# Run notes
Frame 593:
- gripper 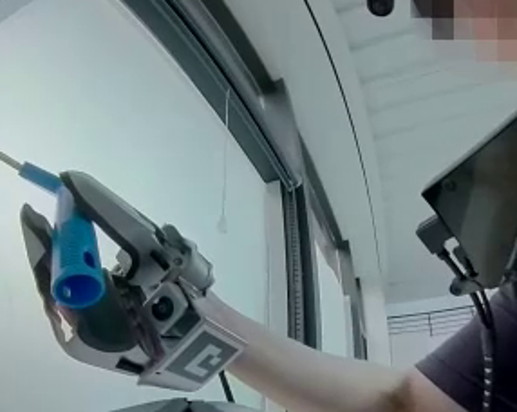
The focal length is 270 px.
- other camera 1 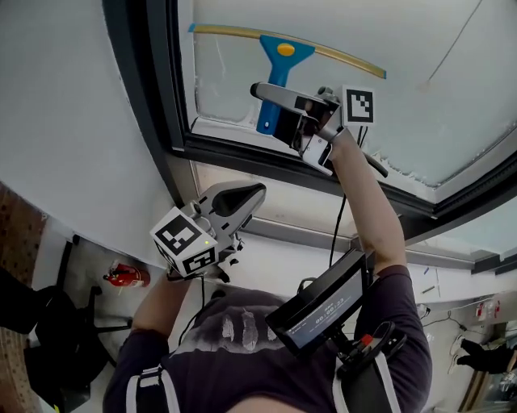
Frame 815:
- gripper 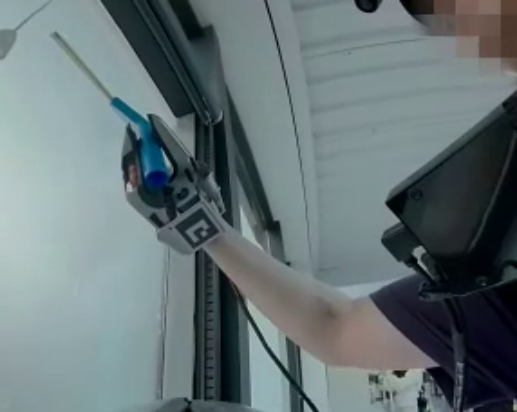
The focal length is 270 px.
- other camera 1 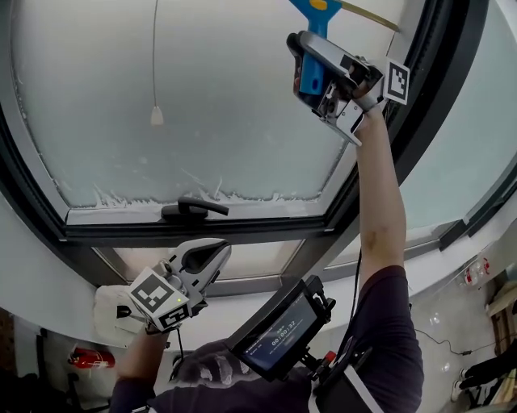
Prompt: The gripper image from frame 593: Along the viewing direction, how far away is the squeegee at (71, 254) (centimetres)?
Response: 13.5

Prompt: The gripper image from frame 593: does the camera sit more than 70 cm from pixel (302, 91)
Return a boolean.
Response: True

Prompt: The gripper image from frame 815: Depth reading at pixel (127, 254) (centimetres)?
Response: 36.6

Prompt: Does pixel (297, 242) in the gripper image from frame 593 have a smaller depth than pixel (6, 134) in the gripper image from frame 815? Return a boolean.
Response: False

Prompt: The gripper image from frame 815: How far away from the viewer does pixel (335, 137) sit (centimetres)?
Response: 218.6

